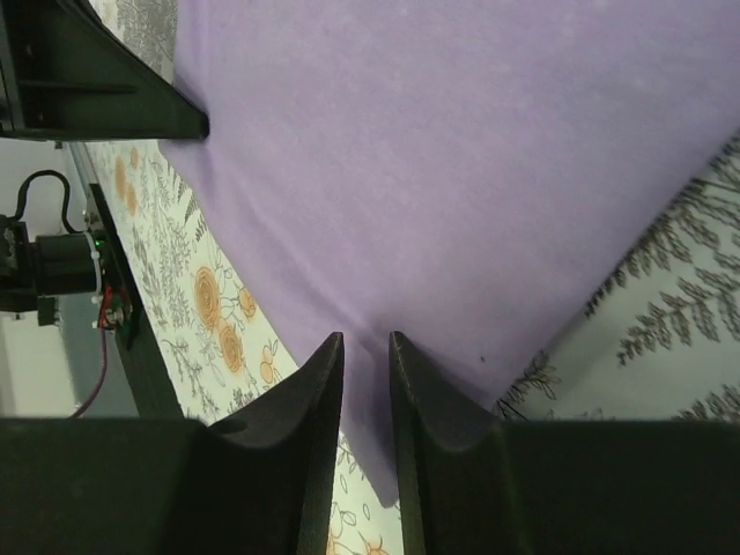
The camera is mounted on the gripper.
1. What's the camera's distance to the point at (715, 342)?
About 9 centimetres.
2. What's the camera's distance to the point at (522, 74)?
About 10 centimetres.
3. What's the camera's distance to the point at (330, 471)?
About 11 centimetres.
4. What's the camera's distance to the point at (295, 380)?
About 10 centimetres.
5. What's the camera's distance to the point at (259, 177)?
About 21 centimetres.
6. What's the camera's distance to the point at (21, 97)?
About 21 centimetres.
